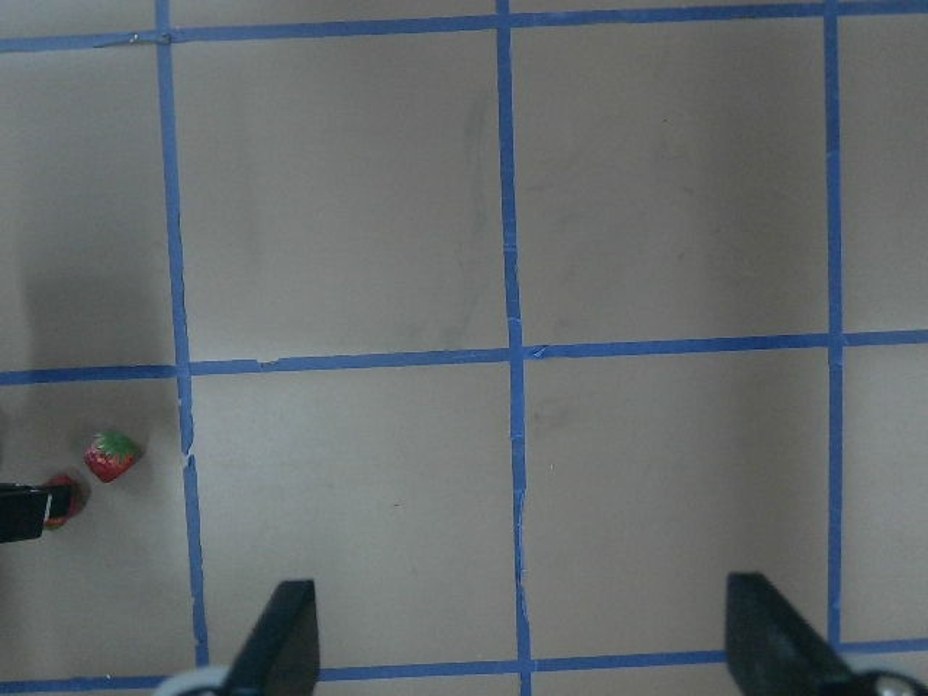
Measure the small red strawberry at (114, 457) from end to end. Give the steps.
True size ≈ 3.1 cm
Endpoints: (94, 437), (126, 469)
Apparent size = √((126 - 94)² + (469 - 437)²) = 45 px
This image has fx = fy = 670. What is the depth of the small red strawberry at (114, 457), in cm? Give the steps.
Distance from the camera = focal length · true size / apparent size = 670 · 3.1 / 45 = 46.2 cm
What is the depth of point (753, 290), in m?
0.492
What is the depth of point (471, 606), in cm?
50.7
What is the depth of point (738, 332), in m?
0.494
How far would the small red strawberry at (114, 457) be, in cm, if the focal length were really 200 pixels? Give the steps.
Distance from the camera = focal length · true size / apparent size = 200 · 3.1 / 45 = 13.8 cm
